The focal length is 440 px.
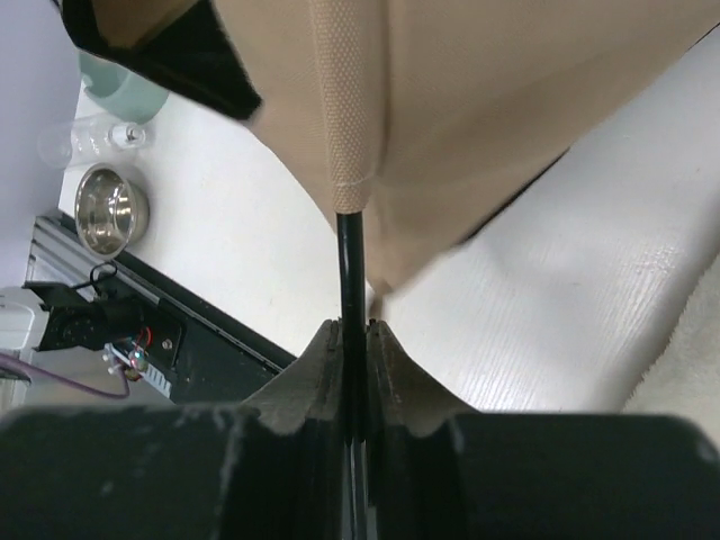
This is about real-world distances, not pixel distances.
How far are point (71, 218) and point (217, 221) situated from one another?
0.354m

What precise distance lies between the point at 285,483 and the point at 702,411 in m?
0.312

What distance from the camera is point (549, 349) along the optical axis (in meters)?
0.383

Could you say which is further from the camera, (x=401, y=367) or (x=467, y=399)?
(x=467, y=399)

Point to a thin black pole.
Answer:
(351, 270)

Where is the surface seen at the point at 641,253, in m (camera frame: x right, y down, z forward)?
(0.224, -0.018, 0.348)

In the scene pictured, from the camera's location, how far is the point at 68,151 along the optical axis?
639mm

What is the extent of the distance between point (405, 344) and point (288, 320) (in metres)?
0.148

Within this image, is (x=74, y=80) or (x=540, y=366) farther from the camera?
(x=74, y=80)

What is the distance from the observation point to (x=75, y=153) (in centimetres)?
63.0

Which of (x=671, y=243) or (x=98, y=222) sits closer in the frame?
(x=671, y=243)

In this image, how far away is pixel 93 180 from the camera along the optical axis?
61.8cm

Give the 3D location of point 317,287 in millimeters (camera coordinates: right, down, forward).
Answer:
(-49, 13, 495)

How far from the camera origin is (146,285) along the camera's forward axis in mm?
632

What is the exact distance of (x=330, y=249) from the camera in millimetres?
485

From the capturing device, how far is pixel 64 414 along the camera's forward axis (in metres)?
0.034

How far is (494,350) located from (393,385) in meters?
0.342

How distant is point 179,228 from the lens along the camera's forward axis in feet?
1.956
